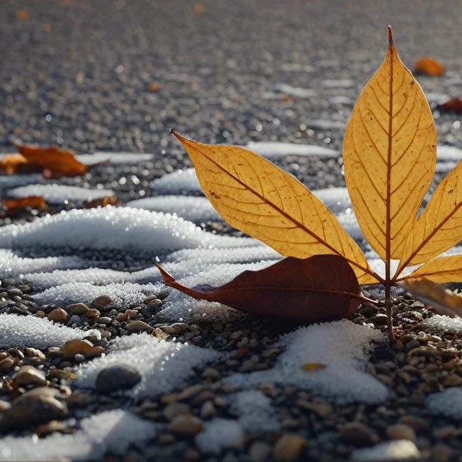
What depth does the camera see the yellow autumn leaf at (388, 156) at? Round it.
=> 38 centimetres
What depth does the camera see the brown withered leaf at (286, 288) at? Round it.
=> 40 centimetres
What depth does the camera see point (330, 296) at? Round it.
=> 40 centimetres
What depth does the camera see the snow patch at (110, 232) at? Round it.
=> 57 centimetres
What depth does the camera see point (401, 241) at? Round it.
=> 39 centimetres
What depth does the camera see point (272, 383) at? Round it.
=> 37 centimetres
